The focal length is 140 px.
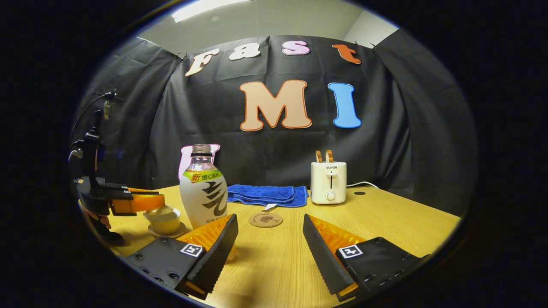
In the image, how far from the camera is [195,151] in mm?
158

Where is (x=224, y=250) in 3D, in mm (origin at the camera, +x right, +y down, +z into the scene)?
(-42, 89, 85)

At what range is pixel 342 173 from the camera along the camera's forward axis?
418mm

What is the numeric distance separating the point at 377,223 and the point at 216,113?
37.48 inches

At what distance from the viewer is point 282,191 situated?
620 millimetres

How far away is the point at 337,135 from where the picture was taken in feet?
2.220

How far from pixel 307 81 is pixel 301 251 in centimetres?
86.4

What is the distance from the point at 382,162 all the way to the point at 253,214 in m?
0.752

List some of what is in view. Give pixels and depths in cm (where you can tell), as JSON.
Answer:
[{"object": "toaster", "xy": [328, 181], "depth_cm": 43.2}, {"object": "saucer", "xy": [168, 232]}, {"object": "blue towel", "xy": [267, 194], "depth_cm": 57.9}, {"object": "table", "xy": [394, 222]}, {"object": "lid", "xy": [159, 210]}]

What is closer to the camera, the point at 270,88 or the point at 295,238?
the point at 295,238

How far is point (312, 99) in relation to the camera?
684mm

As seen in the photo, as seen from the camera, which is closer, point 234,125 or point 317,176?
point 317,176

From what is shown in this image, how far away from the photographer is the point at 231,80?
733mm

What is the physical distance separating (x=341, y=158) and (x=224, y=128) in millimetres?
688

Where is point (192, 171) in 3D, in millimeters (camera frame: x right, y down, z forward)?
(-99, 20, 146)

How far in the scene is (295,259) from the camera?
17.7 centimetres

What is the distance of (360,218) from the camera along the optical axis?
297 millimetres
